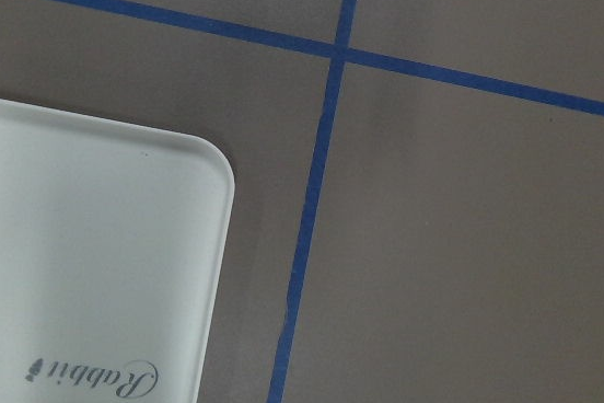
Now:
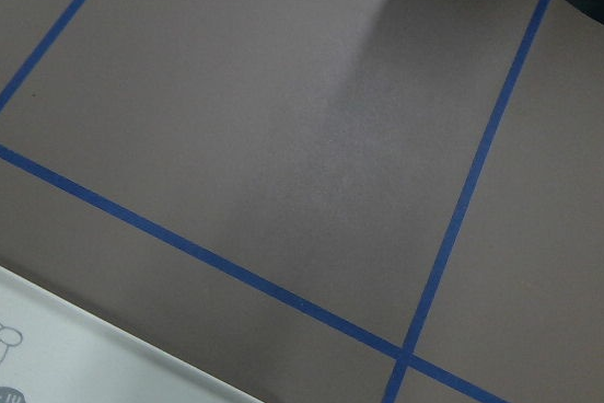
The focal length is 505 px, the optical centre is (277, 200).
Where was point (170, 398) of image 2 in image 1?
[93, 160]
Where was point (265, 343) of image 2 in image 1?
[180, 78]
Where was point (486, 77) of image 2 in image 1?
out of view
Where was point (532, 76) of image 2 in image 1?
out of view
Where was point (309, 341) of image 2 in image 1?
[229, 63]
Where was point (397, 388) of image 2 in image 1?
[338, 88]
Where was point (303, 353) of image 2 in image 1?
[226, 78]
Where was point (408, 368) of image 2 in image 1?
[345, 63]
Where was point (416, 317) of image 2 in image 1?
[344, 6]
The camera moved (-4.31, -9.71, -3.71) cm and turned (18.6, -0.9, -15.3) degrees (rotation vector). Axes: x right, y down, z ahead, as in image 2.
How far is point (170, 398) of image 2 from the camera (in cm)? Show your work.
Same point in image 1: (93, 160)
Lens distortion: small
Corrected for the turn = (93, 160) rotated by (-18.6, 0.9, 15.3) degrees = (95, 277)
Shift in y = 277 − 398 = -121 px
Pixels from centre = 277 − 200 = 77 px
Depth = (focal length × move down − pixels from centre × move ahead) ÷ shift = (505 × (-9.71) − 77 × (-3.71)) ÷ (-121) = (-4903.55 − (-285.67)) ÷ (-121) = -4617.88 ÷ (-121) = 38.2 cm
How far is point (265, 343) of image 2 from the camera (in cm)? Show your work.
Same point in image 1: (180, 78)
Lens distortion: small
Corrected for the turn = (180, 78) rotated by (-18.6, 0.9, 15.3) degrees = (204, 223)
Shift in y = 223 − 343 = -120 px
Pixels from centre = 223 − 200 = 23 px
Depth = (focal length × move down − pixels from centre × move ahead) ÷ shift = (505 × (-9.71) − 23 × (-3.71)) ÷ (-120) = (-4903.55 − (-85.33)) ÷ (-120) = -4818.22 ÷ (-120) = 40.2 cm
